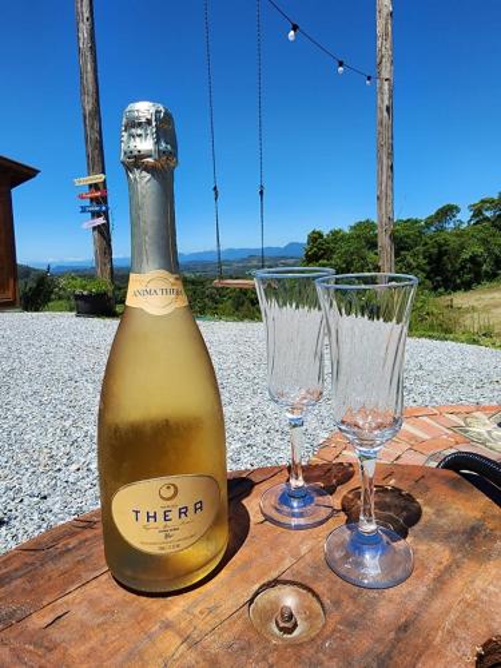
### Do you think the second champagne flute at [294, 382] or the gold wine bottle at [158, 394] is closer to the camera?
gold wine bottle

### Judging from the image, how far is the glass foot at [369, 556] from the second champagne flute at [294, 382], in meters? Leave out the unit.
0.135

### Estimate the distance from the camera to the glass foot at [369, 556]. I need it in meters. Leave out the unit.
0.437

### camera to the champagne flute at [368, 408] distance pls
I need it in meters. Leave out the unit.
0.427

